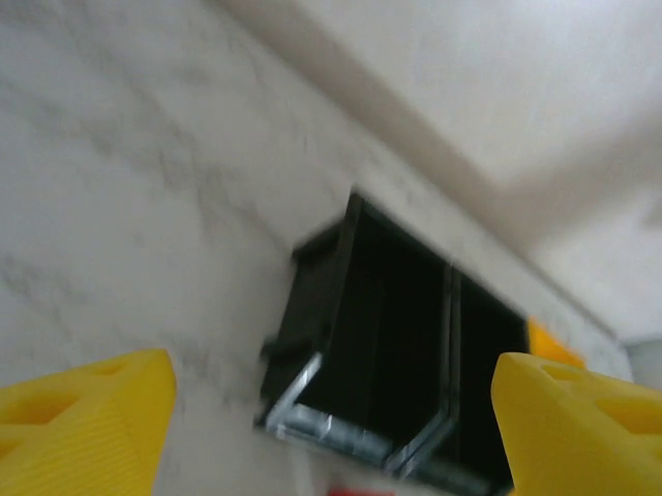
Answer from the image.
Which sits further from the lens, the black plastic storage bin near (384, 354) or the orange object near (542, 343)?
the orange object
